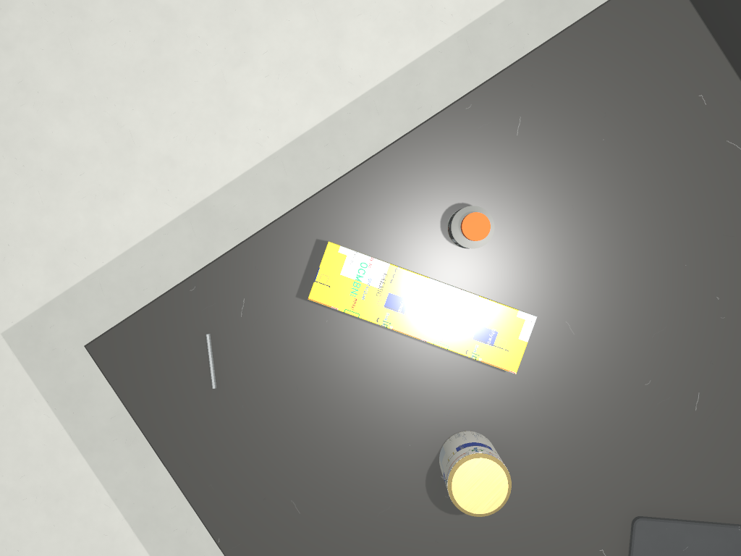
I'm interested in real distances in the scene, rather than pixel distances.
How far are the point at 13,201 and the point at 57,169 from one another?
0.105 metres

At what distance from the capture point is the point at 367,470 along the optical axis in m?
1.072

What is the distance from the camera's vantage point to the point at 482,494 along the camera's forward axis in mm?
950

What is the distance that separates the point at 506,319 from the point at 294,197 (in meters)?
0.846

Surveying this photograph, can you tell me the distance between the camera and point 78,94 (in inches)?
69.41

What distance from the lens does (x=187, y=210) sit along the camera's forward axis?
1.771 metres

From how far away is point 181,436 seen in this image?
107.1 cm

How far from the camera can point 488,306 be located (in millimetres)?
1000

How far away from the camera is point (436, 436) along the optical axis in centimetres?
107.1

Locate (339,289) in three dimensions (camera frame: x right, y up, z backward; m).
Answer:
(-0.033, -0.013, -1.000)

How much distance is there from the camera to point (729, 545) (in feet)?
3.489

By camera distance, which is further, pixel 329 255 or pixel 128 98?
pixel 128 98

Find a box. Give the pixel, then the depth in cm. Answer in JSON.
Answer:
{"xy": [422, 308], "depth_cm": 100.0}

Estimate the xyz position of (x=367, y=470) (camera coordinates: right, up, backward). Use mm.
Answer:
(-3, -222, -1072)

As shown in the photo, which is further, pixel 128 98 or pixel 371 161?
pixel 128 98

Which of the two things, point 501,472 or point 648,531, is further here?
point 648,531

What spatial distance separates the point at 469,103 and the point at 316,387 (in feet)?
1.210

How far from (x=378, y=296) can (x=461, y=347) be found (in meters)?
0.105
